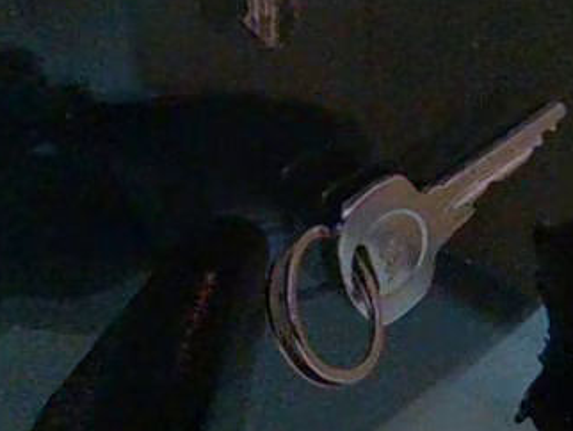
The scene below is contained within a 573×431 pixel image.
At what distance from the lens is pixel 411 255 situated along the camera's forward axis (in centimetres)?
13.2

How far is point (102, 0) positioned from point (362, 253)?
6.0cm

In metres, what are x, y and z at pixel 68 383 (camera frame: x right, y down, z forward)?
(-0.021, 0.016, 0.074)

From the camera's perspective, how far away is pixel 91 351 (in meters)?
0.079

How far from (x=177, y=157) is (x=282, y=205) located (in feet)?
0.068

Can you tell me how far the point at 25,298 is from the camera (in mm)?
103

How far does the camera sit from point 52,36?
9.1 cm

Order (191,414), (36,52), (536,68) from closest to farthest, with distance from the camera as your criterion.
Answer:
(191,414) < (36,52) < (536,68)

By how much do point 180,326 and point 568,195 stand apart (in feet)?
0.369

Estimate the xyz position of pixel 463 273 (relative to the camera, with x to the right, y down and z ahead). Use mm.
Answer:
(38, 12, 152)

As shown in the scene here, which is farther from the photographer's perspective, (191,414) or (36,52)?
(36,52)

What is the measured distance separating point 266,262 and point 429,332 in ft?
0.218

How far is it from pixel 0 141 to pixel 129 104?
1.7 cm

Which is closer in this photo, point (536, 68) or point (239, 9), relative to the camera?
point (239, 9)

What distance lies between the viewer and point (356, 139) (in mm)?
122

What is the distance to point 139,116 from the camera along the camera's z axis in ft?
0.330

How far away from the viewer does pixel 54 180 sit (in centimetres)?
9.8

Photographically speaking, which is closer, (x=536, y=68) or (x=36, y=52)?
(x=36, y=52)

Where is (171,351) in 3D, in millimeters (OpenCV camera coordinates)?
(-11, 13, 72)

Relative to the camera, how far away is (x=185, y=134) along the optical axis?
0.105m

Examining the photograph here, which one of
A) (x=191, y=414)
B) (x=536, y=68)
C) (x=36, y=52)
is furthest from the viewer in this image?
(x=536, y=68)

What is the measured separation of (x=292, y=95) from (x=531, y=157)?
2.43 inches

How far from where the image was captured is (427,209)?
13.1 cm
